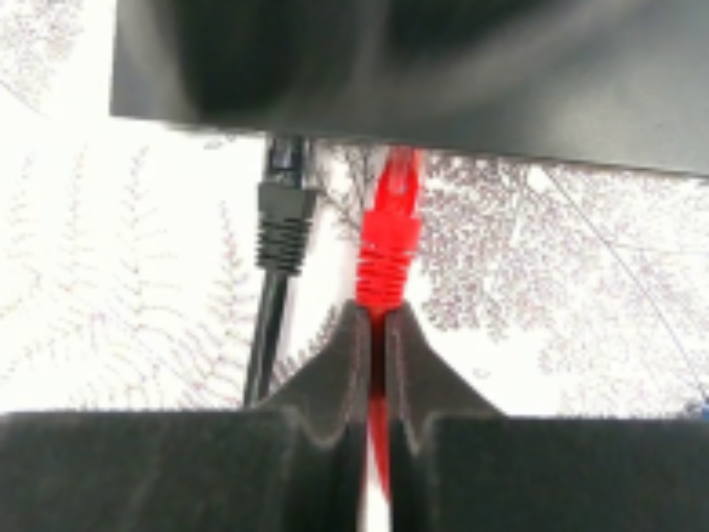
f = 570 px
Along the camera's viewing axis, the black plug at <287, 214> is 14.2 centimeters out.
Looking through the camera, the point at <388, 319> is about 12.8 centimeters away.
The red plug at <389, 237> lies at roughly 13.0 centimeters from the camera.
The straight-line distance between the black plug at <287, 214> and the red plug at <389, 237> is 2.8 centimeters.
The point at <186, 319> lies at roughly 16.8 centimeters from the camera.
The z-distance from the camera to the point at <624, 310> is 14.0 centimeters.
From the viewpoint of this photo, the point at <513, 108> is 11.6 centimeters away.
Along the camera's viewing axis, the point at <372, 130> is 12.4 centimeters out.
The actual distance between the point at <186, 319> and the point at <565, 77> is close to 12.1 centimeters.
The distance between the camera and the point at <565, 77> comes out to 11.3 centimeters.
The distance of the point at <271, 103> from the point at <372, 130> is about 2.4 centimeters.
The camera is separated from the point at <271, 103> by 12.8 centimeters.
